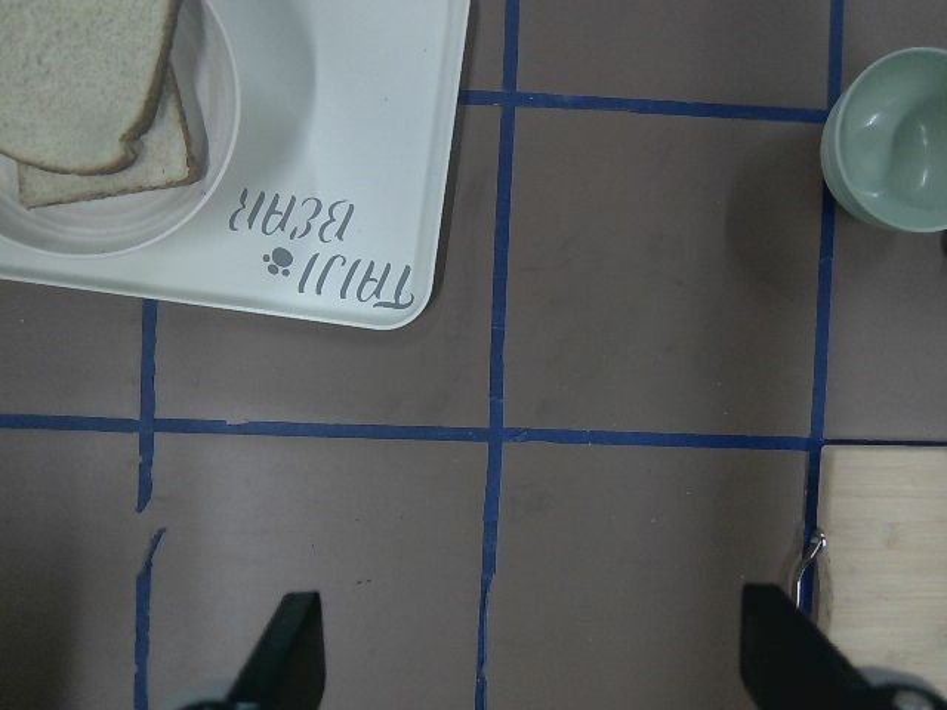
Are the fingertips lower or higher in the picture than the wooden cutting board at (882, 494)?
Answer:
lower
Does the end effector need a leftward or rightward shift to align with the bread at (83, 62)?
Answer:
left
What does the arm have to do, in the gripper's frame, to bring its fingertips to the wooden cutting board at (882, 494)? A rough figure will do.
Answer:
275 mm right / 77 mm down / 322 mm forward
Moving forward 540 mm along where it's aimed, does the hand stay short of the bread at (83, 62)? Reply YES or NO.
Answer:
NO
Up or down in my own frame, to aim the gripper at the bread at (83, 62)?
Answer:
up
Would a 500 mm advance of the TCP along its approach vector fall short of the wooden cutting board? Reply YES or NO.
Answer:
NO
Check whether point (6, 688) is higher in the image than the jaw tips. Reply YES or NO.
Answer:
NO
